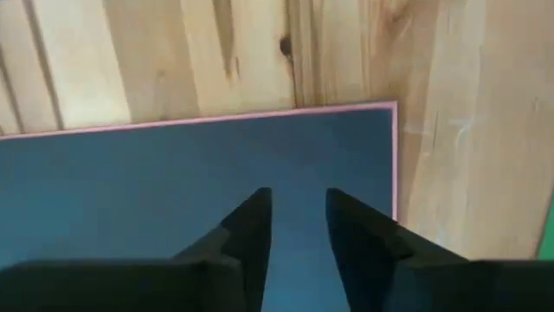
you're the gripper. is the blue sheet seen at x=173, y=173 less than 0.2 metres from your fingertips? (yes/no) yes
